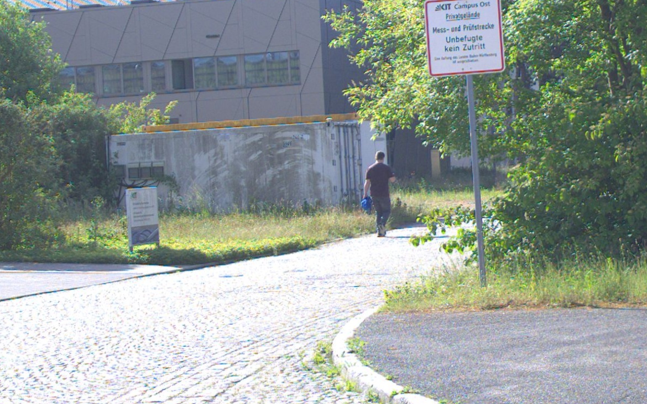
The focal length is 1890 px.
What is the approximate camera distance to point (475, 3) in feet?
73.8

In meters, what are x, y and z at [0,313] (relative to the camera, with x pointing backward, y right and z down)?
(-21.68, -3.69, 1.27)

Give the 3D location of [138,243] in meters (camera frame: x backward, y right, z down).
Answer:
(-34.76, -3.39, 0.75)

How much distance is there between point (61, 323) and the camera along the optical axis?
19.4 m

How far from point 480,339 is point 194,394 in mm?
2727

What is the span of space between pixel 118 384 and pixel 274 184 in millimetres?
33368

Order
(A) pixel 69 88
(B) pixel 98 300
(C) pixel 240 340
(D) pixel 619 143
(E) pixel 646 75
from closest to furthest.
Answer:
(C) pixel 240 340 → (D) pixel 619 143 → (E) pixel 646 75 → (B) pixel 98 300 → (A) pixel 69 88

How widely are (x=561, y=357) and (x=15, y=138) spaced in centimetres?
2189

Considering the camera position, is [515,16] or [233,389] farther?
[515,16]

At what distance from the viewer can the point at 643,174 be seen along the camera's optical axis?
1921cm

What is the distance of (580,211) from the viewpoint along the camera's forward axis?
806 inches

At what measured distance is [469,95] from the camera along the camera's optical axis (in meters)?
20.9

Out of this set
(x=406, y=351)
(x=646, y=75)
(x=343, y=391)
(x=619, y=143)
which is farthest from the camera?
(x=646, y=75)

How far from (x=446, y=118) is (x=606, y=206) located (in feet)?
7.56

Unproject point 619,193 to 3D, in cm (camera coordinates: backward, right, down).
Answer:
(-2130, 334, -9)

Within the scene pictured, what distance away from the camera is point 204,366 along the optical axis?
1492 cm

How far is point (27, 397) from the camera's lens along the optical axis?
13208 millimetres

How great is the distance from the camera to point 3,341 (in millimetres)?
17627

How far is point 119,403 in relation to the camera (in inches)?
505

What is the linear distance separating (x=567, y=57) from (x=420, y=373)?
8.01m

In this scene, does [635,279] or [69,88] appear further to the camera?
[69,88]

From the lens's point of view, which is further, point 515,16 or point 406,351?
point 515,16

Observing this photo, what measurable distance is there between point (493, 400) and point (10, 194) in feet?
78.6
